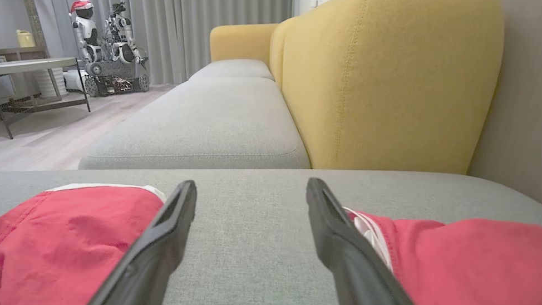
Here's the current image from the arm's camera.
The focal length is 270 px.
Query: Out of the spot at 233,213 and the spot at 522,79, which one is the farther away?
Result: spot at 522,79
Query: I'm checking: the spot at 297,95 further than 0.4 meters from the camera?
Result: yes
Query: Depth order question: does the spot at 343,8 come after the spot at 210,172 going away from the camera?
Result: yes
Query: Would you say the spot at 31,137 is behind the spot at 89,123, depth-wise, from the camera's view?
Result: no
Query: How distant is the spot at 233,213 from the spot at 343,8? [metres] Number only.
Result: 0.460
